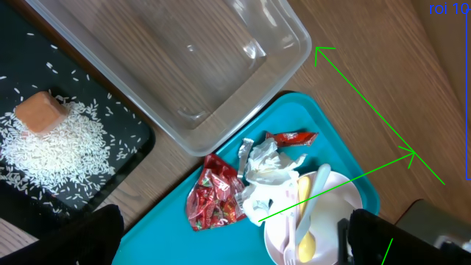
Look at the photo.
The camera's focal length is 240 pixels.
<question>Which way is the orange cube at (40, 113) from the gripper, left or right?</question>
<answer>left</answer>
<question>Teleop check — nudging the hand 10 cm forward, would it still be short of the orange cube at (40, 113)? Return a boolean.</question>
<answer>True</answer>
